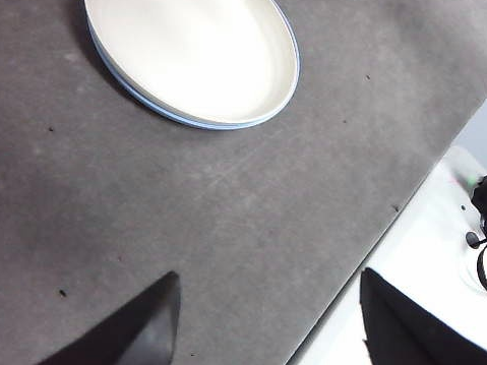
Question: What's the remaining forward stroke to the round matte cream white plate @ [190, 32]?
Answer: 35.7 centimetres

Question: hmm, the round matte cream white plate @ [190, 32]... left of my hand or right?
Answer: left

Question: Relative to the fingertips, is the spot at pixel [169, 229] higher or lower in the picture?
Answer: higher

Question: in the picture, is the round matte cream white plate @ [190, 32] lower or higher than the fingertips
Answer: higher

